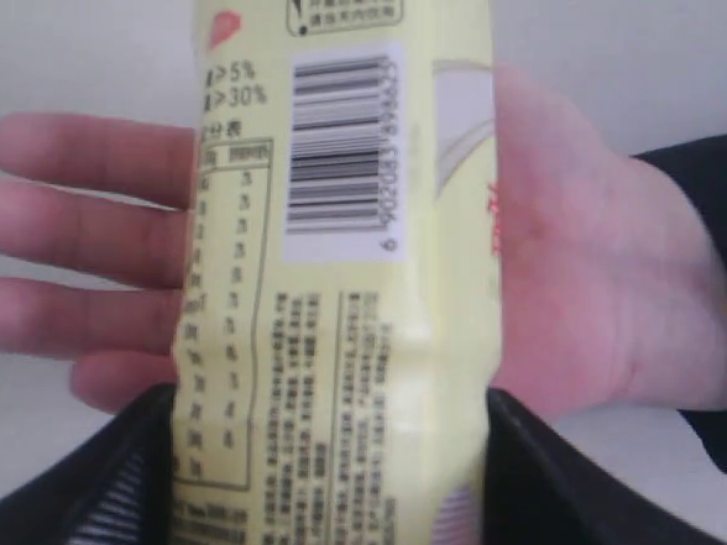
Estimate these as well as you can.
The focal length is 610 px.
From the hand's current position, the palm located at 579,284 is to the right.
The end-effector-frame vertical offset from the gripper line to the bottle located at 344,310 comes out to four centimetres up.
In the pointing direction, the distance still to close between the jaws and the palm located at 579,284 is three centimetres.
